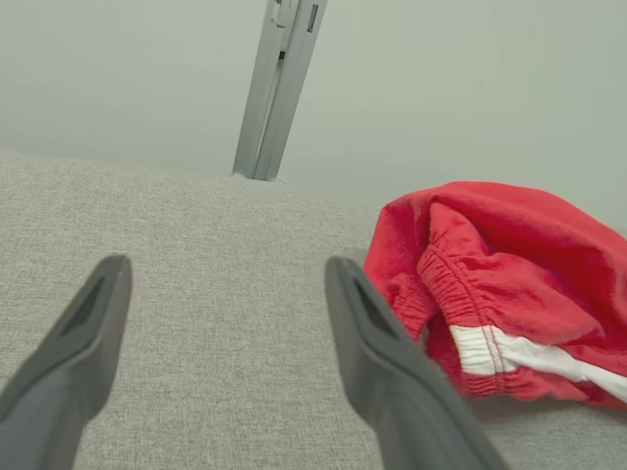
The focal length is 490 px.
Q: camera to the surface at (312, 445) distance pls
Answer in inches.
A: 8.9 in
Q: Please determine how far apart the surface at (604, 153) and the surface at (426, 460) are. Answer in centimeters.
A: 100.8 cm
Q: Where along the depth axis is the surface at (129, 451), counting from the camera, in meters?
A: 0.192 m
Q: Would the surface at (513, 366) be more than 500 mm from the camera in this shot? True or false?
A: false
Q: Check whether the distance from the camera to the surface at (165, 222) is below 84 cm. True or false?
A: true
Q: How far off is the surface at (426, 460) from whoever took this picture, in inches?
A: 2.7 in
